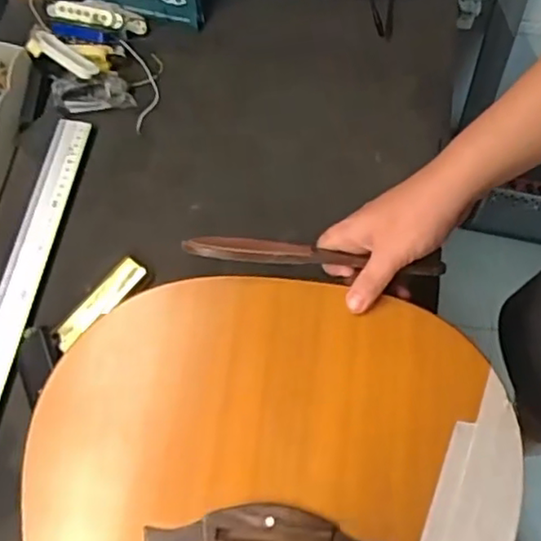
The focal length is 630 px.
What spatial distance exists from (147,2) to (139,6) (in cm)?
1.4

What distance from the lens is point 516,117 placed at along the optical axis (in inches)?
18.50

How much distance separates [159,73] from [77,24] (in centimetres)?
10.3

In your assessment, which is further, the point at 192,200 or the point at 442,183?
the point at 192,200

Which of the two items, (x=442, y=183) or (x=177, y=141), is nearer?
(x=442, y=183)

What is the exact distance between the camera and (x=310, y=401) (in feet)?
1.795

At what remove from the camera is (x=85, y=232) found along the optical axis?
2.347 ft

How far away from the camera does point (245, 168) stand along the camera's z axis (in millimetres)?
733

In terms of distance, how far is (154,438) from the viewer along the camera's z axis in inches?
21.30

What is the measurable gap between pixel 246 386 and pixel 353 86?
15.53 inches

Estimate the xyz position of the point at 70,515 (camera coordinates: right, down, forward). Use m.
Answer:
(-0.142, 0.175, 0.528)

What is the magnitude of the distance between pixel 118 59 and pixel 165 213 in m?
0.199

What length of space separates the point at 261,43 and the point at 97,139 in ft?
0.754

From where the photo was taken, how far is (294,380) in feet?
1.802

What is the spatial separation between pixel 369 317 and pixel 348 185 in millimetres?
232

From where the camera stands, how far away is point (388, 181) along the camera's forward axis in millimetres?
744

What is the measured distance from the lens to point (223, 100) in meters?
0.758

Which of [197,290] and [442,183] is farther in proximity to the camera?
[197,290]

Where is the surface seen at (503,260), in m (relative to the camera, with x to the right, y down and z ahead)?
(0.517, -0.021, 1.364)

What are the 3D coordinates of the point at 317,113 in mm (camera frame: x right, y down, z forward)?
(55, -188, 740)

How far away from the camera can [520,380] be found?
35.81 inches

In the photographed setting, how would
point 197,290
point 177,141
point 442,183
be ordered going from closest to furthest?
1. point 442,183
2. point 197,290
3. point 177,141

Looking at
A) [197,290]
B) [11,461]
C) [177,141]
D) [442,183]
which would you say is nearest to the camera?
[442,183]
